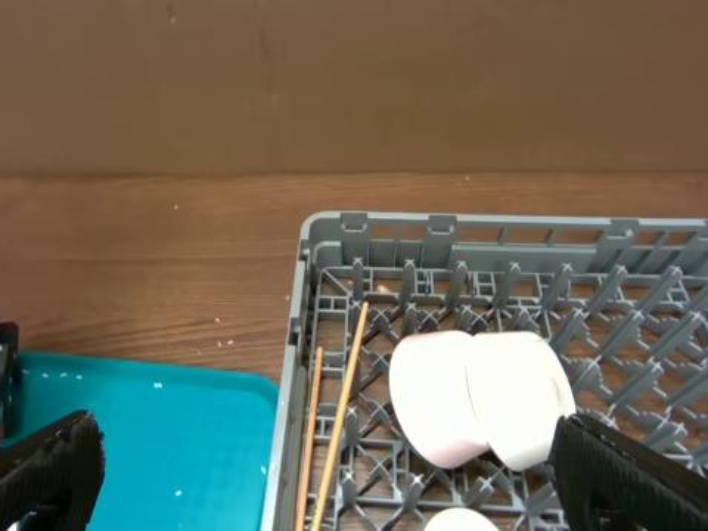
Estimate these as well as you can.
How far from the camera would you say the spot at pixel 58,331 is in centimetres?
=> 55.4 cm
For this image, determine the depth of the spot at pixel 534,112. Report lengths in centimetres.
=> 63.6 cm
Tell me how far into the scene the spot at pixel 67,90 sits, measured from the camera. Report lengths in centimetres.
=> 60.6 cm
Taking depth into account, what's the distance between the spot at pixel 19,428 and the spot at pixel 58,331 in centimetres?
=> 11.9 cm
